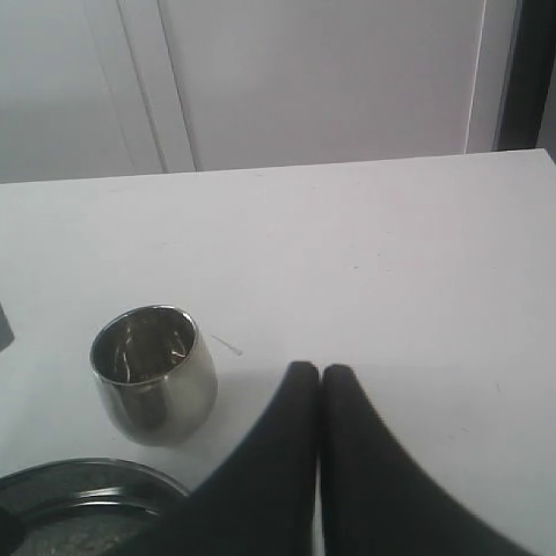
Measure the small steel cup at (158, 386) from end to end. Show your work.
Actual size ≈ 9.5 cm
Endpoints: (133, 309), (177, 441)
Size in the image = √((177 - 133)² + (441 - 309)²) = 139 px
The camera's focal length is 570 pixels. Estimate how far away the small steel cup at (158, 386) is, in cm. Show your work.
Distance from the camera = focal length × actual size / size in the image = 570 × 9.5 / 139 = 39.0 cm
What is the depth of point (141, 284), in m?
0.543
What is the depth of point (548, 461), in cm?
37.9
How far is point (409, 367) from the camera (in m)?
0.446
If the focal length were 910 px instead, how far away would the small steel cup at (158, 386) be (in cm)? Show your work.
Distance from the camera = focal length × actual size / size in the image = 910 × 9.5 / 139 = 62.2 cm
